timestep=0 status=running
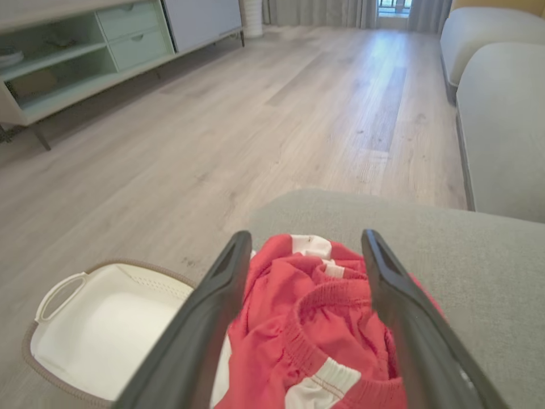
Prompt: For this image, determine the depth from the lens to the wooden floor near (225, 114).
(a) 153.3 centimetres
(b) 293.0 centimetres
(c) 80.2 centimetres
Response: (a)

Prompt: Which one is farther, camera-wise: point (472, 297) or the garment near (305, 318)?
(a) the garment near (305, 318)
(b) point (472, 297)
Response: (b)

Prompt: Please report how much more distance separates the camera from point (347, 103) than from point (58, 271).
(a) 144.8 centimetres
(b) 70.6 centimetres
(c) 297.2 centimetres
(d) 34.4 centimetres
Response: (b)

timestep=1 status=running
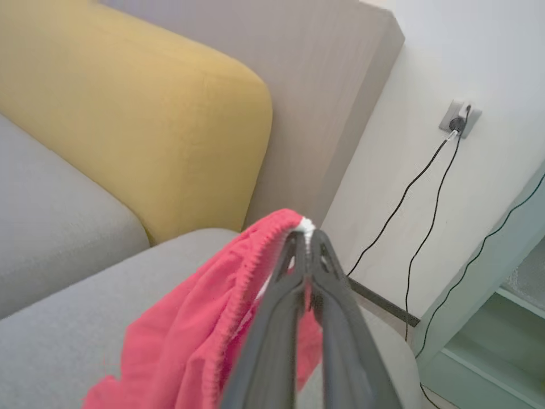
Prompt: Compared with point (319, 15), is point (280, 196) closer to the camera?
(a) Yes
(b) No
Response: (b)

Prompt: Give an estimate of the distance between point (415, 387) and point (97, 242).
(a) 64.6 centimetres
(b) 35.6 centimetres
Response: (a)

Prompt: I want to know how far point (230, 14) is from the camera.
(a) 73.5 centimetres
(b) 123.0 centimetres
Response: (a)

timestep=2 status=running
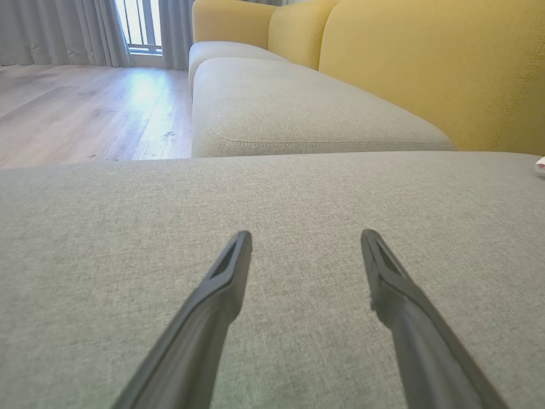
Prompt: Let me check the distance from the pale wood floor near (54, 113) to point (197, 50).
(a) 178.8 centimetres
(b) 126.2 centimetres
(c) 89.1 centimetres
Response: (c)

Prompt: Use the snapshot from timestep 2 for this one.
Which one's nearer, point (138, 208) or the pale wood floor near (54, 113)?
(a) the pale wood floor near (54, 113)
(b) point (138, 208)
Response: (b)

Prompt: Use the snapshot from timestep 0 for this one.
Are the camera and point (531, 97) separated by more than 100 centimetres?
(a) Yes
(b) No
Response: (b)

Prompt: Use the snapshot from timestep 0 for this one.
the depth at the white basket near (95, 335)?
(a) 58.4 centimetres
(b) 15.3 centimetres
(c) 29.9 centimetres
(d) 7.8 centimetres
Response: (a)

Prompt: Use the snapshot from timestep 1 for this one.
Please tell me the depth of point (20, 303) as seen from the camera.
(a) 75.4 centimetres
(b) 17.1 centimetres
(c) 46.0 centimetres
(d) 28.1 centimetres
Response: (c)

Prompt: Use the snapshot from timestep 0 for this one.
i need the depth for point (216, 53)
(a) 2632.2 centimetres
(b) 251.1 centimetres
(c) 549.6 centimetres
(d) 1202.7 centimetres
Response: (b)

